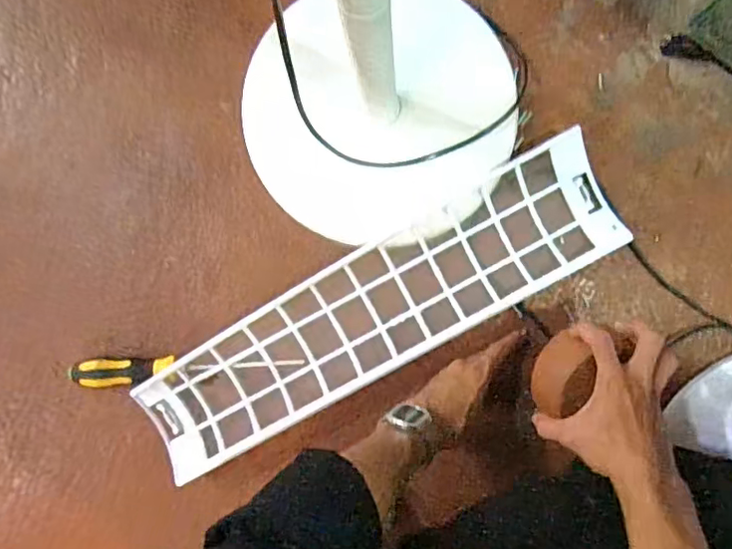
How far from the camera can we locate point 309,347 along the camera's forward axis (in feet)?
2.088

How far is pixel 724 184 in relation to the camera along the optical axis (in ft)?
2.022

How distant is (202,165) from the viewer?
26.07 inches

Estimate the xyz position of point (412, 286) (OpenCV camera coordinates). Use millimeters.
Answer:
(51, 13, 629)

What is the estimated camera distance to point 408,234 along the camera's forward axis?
611mm

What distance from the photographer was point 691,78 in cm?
61.6

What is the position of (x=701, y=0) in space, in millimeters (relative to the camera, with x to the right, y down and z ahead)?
(365, -298, 605)

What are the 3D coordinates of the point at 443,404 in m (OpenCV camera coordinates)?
(0.074, 0.122, 0.547)

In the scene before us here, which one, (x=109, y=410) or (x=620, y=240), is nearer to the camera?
(x=620, y=240)

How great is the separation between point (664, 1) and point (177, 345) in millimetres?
655

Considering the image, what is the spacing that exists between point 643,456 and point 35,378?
0.624 m

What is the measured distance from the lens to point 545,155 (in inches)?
23.53

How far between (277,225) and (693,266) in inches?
18.10

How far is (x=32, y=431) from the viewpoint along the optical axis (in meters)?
0.676

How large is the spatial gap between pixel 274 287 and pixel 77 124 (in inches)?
11.05

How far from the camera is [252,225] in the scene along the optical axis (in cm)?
65.3

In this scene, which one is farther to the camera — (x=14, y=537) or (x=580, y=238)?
(x=14, y=537)

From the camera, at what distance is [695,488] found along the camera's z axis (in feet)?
1.845

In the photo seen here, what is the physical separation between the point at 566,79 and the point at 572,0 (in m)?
0.086

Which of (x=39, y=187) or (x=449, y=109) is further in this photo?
(x=39, y=187)

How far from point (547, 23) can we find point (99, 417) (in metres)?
0.656
